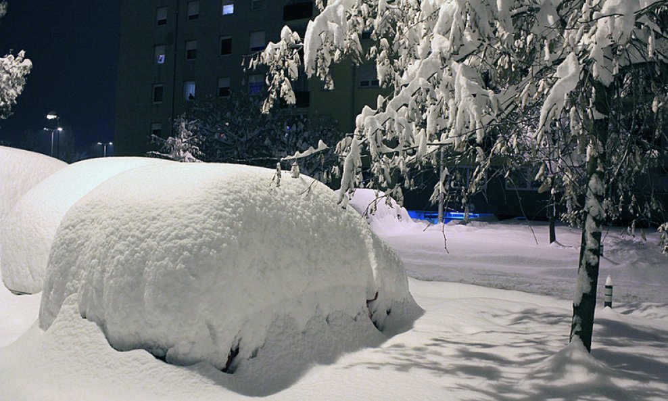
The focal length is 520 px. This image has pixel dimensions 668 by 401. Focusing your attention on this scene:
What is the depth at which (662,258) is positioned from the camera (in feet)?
48.8

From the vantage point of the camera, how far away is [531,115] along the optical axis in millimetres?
7219

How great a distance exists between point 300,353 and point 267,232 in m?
1.18

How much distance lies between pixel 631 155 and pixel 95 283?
17.6ft

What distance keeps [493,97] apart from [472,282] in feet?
26.5

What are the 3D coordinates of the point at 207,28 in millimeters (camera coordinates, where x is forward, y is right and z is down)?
(38219, -9231, -12555)

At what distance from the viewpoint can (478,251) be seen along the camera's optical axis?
52.8ft

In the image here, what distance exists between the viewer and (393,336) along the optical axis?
614 centimetres

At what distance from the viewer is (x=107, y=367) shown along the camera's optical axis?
4426 mm

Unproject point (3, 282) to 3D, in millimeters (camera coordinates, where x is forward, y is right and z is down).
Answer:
(8078, -5084, 1270)

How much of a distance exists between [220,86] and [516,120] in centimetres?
3414

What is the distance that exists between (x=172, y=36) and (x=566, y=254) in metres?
33.3

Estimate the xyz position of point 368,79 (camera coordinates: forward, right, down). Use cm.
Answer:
(3162, 206, -729)

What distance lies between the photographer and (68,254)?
516 centimetres

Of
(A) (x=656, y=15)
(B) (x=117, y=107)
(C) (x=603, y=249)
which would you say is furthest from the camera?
(B) (x=117, y=107)

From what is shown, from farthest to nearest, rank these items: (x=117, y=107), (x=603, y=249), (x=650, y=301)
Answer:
1. (x=117, y=107)
2. (x=603, y=249)
3. (x=650, y=301)

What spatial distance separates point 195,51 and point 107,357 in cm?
3722

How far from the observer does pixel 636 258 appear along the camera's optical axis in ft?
49.0

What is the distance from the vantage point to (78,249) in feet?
16.8

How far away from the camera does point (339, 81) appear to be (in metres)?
32.2

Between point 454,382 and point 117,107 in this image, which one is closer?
point 454,382

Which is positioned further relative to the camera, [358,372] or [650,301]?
[650,301]
